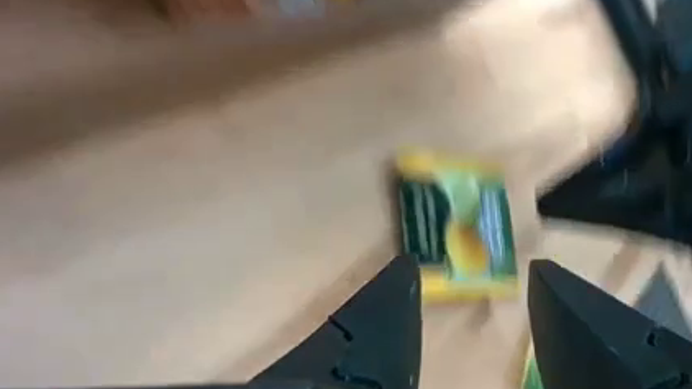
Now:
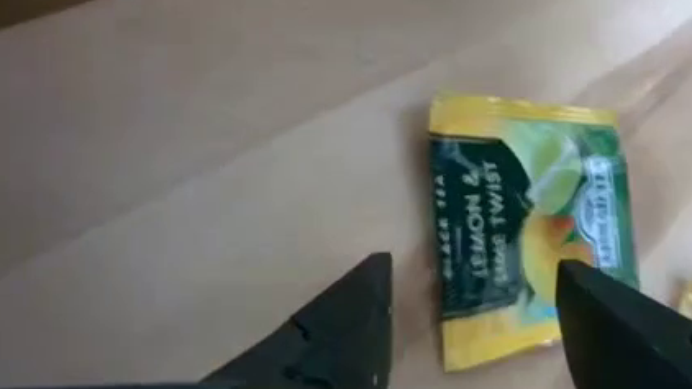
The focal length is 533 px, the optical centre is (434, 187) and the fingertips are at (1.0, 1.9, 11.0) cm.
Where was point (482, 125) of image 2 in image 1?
[425, 169]
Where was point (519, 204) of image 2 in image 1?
[444, 214]
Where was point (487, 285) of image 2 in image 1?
[427, 259]
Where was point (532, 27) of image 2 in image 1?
[452, 120]
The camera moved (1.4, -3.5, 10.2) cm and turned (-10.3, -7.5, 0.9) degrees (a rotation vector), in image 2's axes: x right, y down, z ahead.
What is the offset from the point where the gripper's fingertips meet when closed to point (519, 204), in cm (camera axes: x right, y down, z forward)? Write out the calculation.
In image 1: (444, 214)
Lens distortion: small
Corrected for the turn = (444, 214) rotated by (10.3, 7.5, -0.9) degrees = (515, 117)
Shift in y = 117 - 204 = -87 px
Pixels from centre = 117 - 187 = -70 px
Depth = (focal length * move down - pixels from centre * move ahead) / shift = (533 * (-3.5) - (-70) * 10.2) / (-87) = (-1865.5 - (-714)) / (-87) = -1151.5 / (-87) = 13.2 cm
Right of the camera = (x - centre x) * depth / focal length = (519 - 434) * 13.2 / 533 = 2.1 cm
Down from the camera = (y - centre y) * depth / focal length = (204 - 187) * 13.2 / 533 = 0.4 cm
Offset = (right, down, depth) - fingertips = (2.1, 0.4, 13.2) - (1.0, 1.9, 11.0) = (1.1, -1.5, 2.2) cm
Would the fingertips close on that exact spot? no
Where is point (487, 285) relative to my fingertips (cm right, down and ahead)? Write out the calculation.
In image 1: (427, 259)
Lens distortion: small
Corrected for the turn = (427, 259) rotated by (10.3, 7.5, -0.9) degrees = (497, 162)
Shift in y = 162 - 285 = -123 px
Pixels from centre = 162 - 187 = -25 px
Depth = (focal length * move down - pixels from centre * move ahead) / shift = (533 * (-3.5) - (-25) * 10.2) / (-123) = (-1865.5 - (-255)) / (-123) = -1610.5 / (-123) = 13.1 cm
Right of the camera = (x - centre x) * depth / focal length = (487 - 434) * 13.1 / 533 = 1.3 cm
Down from the camera = (y - centre y) * depth / focal length = (285 - 187) * 13.1 / 533 = 2.4 cm
Offset = (right, down, depth) - fingertips = (1.3, 2.4, 13.1) - (1.0, 1.9, 11.0) = (0.3, 0.5, 2.1) cm
Would the fingertips close on that exact spot? no
